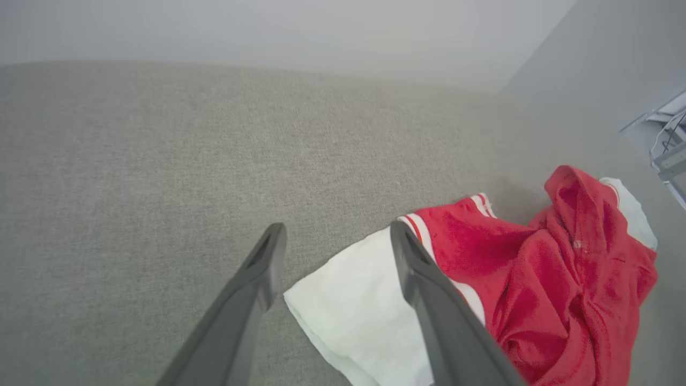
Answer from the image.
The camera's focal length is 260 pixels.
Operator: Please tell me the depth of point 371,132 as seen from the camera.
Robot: 29.6cm.
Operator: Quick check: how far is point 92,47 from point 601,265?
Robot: 66.1cm.
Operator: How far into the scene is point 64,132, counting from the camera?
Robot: 22.3cm.
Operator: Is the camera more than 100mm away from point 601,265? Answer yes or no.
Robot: Yes.
